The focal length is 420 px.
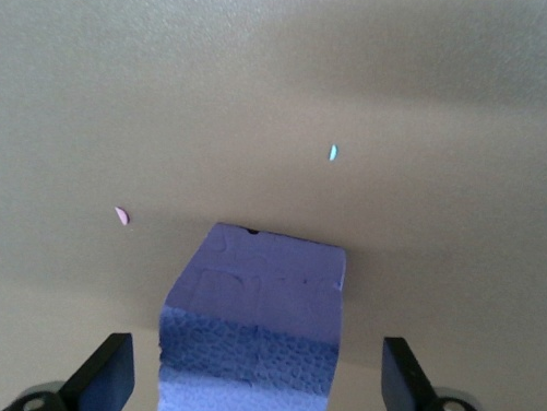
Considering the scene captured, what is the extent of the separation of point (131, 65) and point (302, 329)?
118 millimetres

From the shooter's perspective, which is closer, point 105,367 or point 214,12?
point 105,367

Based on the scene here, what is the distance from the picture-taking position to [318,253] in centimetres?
16.9

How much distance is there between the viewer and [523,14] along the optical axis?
0.136m

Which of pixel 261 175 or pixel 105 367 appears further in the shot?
pixel 261 175

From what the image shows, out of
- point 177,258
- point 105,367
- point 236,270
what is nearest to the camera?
point 105,367

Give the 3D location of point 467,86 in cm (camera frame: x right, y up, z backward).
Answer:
(6.9, 4.2, -14.7)

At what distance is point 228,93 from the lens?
162 mm

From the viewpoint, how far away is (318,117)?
159mm

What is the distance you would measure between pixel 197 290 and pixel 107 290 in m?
0.089

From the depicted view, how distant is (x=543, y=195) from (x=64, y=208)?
0.200 m

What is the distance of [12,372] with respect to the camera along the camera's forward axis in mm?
238

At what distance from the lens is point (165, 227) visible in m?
0.188

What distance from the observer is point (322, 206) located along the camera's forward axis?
0.172m

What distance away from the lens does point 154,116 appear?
0.558 ft

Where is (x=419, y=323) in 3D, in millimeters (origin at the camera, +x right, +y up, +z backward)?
(64, -52, -185)

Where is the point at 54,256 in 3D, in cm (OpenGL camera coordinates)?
(-10.4, -2.4, -20.4)

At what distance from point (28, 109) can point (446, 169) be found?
0.171m

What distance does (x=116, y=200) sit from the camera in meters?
0.187

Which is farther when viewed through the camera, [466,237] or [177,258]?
[177,258]

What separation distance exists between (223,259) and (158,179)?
0.162ft

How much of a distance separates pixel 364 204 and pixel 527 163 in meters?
0.062

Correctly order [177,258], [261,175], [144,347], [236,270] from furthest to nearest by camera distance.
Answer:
[144,347], [177,258], [261,175], [236,270]
